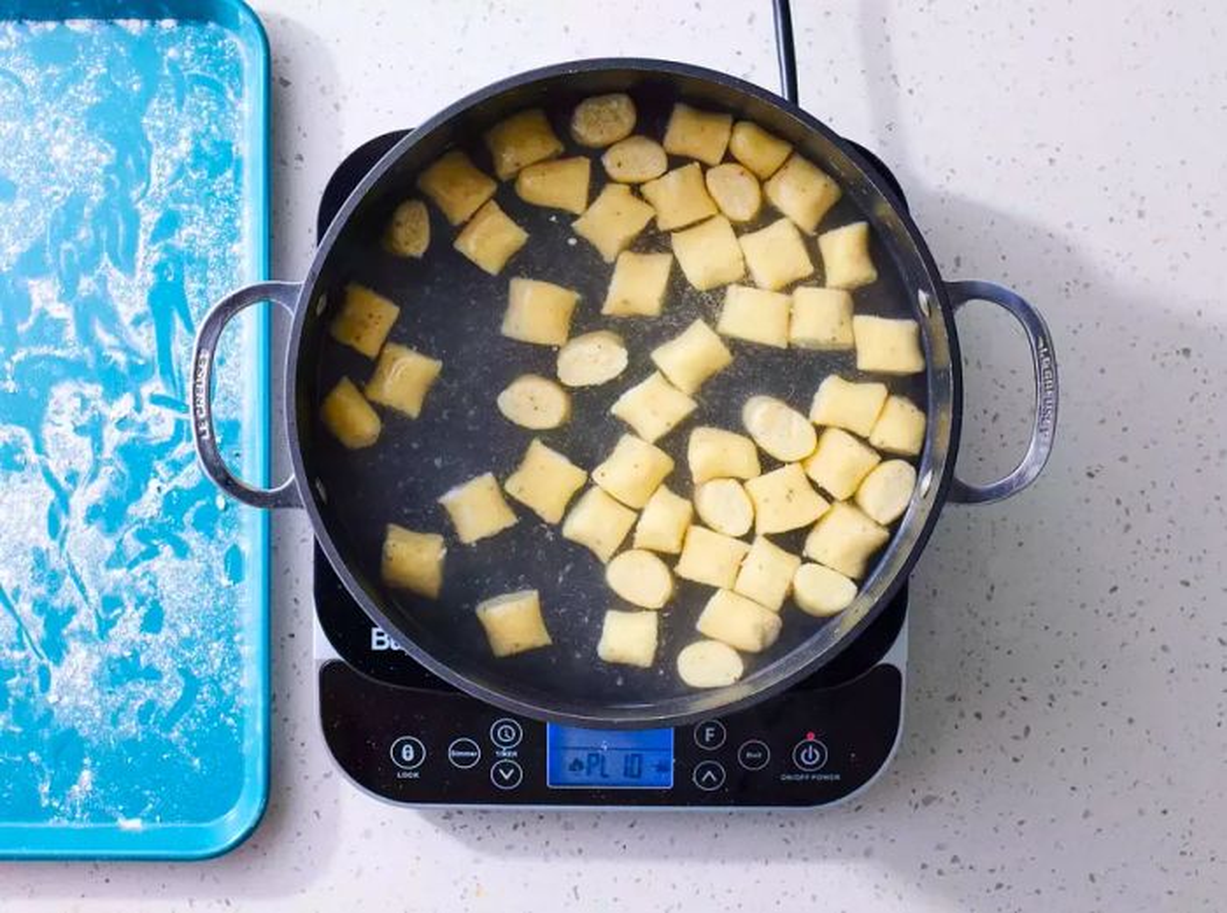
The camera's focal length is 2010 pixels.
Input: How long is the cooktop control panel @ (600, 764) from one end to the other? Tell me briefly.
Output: The length of the cooktop control panel @ (600, 764) is about 0.292m.
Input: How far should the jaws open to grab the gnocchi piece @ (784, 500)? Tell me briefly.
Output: To grasp the gnocchi piece @ (784, 500), the gripper must open about 0.032m.
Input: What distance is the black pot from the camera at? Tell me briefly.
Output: The black pot appears at a camera distance of 0.992m.
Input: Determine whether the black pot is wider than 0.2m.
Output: Yes.
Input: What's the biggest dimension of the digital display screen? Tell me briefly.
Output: At full length, the digital display screen measures close to 0.064m.
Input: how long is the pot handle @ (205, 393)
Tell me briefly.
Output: The estimate for the length of the pot handle @ (205, 393) is 0.095m.
